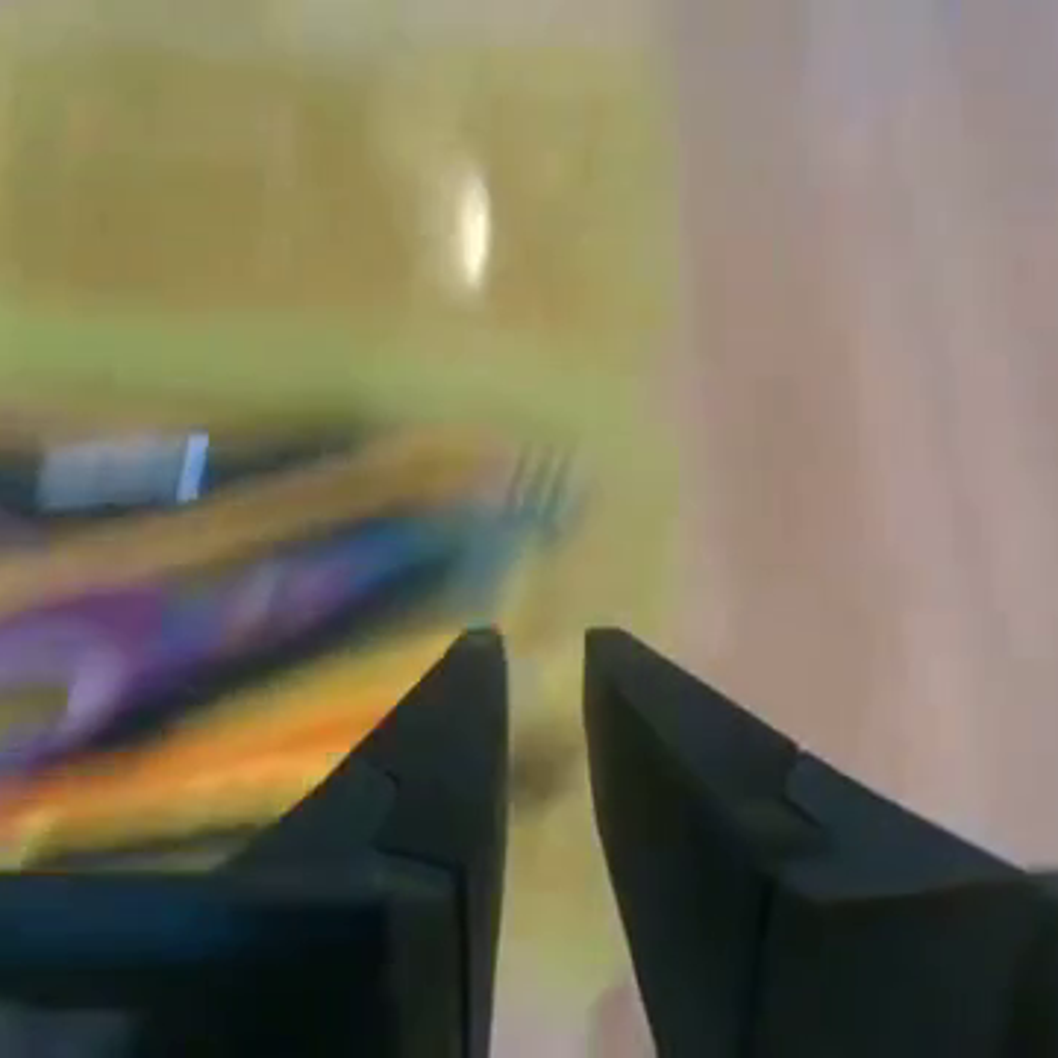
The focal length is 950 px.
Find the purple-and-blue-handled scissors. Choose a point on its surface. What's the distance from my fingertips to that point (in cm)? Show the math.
Where the fingertips would meet: pixel (534, 689), depth ~ 10.9 cm
Purple-and-blue-handled scissors: pixel (127, 642), depth ~ 23.2 cm
Ahead = object depth - fingertip depth = 23.2 - 10.9 = 12.3 cm
Right of the fingertips ~ -8.8 cm
Down from the fingertips ~ 1.0 cm
Distance = sqrt(ahead**2 + right**2 + down**2) = sqrt(12.3**2 + (-8.8)**2 + 1.0**2) = 15.2 cm
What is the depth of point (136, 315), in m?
0.267
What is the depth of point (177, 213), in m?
0.278
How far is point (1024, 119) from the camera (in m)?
0.296
